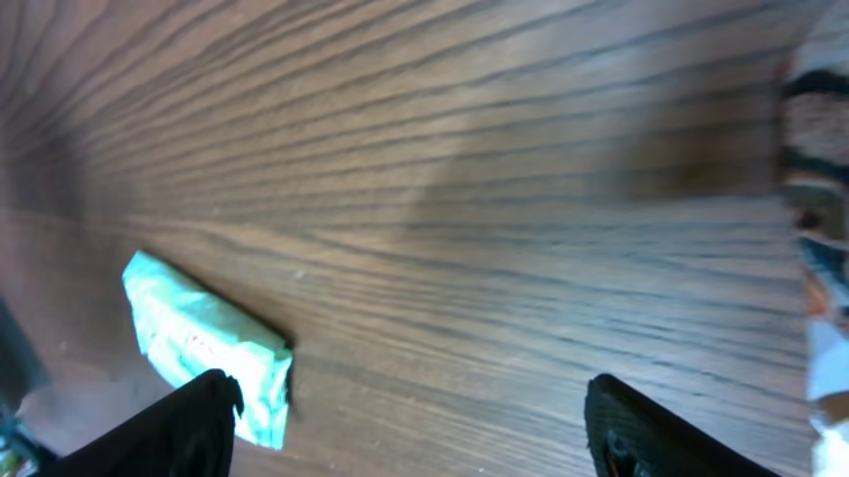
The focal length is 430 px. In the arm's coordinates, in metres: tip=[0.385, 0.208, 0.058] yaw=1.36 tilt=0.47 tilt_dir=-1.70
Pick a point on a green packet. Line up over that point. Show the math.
Green packet: at (199, 337)
Where the gripper would land: (508, 262)
Error right in the picture ≈ -0.157 m
Error up in the picture ≈ -0.080 m
Picture right, in the arm's axes = (cos(yaw), sin(yaw)) = (cos(1.36), sin(1.36)) = (0.209, 0.978)
Picture up, in the arm's axes = (-sin(yaw), cos(yaw)) = (-0.978, 0.209)
Move = error right · picture right + error up · picture up = -0.157 · (0.209, 0.978) + (-0.080) · (-0.978, 0.209) = (0.045, -0.170) m
Target = tip + move = (0.385, 0.208) + (0.045, -0.170) = (0.430, 0.038) m
Distance to move = √(0.045² + (-0.170)²) = 0.176 m
Lined up before moving (within 0.02 m)? 0.176 ≥ 0.02, so no
